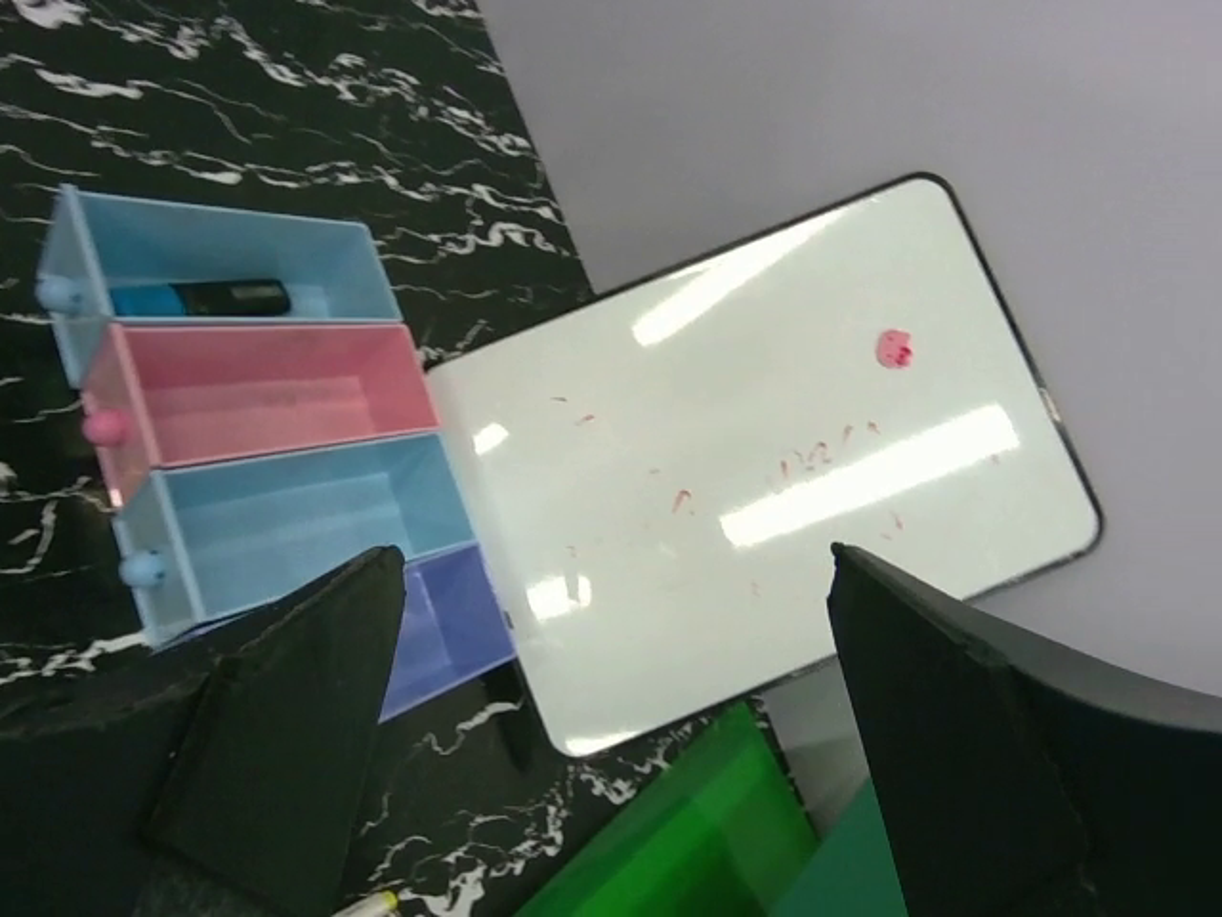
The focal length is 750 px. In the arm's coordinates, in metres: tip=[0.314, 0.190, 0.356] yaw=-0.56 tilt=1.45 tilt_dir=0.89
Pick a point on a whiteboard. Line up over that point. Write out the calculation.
Whiteboard: at (663, 453)
Where the gripper would land: (130, 762)
Gap right in the picture ≈ 0.239 m
Gap up in the picture ≈ 0.214 m
Picture right, in the arm's axes = (cos(yaw), sin(yaw)) = (cos(-0.56), sin(-0.56)) = (0.847, -0.531)
Picture up, in the arm's axes = (-sin(yaw), cos(yaw)) = (0.531, 0.847)
Move = gap right × picture right + gap up × picture up = 0.239 × (0.847, -0.531) + 0.214 × (0.531, 0.847) = (0.316, 0.054) m
New position = tip + move = (0.314, 0.190) + (0.316, 0.054) = (0.630, 0.244) m
Length of the move = √(0.316² + 0.054²) = 0.321 m
Already lined up (within 0.02 m)? 0.321 ≥ 0.02, so no
